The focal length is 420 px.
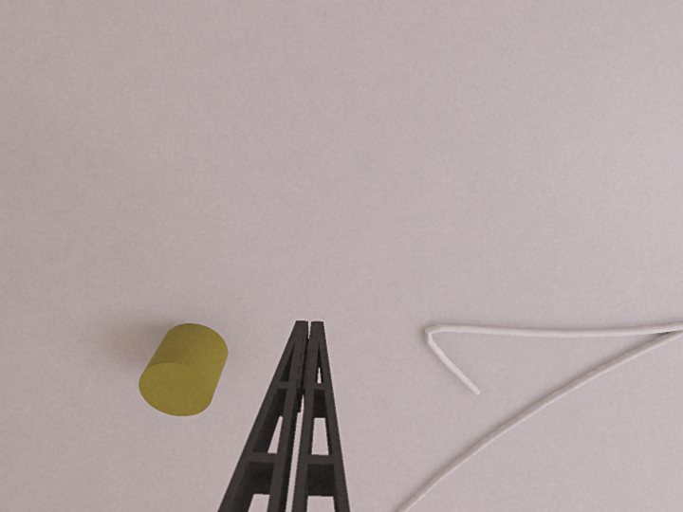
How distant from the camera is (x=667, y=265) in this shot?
0.631ft

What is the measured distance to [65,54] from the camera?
0.153 meters

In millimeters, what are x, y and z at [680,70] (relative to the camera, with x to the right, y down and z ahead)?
(125, -69, 154)

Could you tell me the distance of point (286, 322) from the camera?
0.209 m

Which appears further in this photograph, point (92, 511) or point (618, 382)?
point (92, 511)

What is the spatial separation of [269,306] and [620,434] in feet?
0.717

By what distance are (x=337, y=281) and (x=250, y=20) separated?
112mm

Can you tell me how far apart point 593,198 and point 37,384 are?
0.295m

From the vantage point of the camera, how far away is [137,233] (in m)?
0.187

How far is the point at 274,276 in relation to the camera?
196mm

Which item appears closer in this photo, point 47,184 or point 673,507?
point 47,184

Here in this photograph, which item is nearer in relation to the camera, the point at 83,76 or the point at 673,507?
the point at 83,76

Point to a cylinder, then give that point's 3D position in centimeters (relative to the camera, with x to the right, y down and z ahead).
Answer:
(184,370), at (-7.0, 5.1, 18.6)

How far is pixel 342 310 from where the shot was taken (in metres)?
0.205

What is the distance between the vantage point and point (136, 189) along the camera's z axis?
0.177 meters

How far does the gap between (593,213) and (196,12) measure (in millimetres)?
177

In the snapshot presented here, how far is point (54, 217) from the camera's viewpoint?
18.3cm

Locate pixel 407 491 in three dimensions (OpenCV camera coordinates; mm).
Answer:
(43, 153, 272)
